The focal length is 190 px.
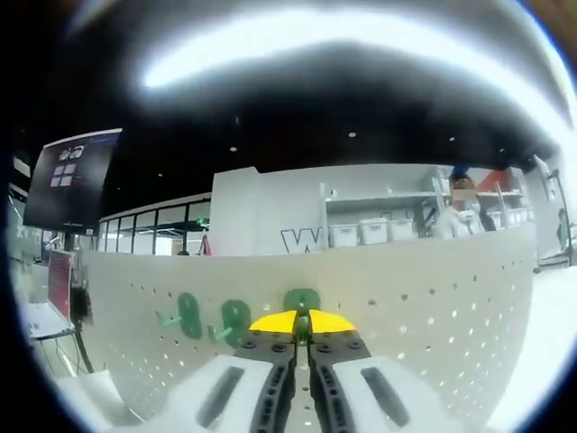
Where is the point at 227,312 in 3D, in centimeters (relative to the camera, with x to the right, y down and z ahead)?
(-5.8, 7.3, 13.3)

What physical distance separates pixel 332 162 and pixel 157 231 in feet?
13.518

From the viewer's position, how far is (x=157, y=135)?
1.872 meters

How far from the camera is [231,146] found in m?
2.372

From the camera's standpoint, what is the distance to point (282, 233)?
8.858 feet

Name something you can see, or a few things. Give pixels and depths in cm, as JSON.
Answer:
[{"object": "green hook", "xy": [302, 303], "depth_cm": 12.9}, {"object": "pegboard", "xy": [433, 316], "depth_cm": 11.1}]

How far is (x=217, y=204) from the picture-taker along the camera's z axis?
2.786 meters

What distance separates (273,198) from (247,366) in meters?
2.830

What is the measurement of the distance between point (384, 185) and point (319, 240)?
129.2 cm

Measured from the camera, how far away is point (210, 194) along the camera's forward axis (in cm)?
338.6

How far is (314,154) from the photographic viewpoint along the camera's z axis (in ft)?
8.697

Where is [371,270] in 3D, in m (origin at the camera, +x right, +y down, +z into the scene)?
(0.052, 0.035, 0.128)

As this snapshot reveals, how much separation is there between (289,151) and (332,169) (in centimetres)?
72.0

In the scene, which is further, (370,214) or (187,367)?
(370,214)

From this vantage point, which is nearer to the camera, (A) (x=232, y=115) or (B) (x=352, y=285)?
(B) (x=352, y=285)

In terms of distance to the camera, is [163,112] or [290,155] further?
[290,155]

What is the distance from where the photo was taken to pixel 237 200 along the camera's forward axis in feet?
9.130

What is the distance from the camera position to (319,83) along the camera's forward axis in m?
1.551
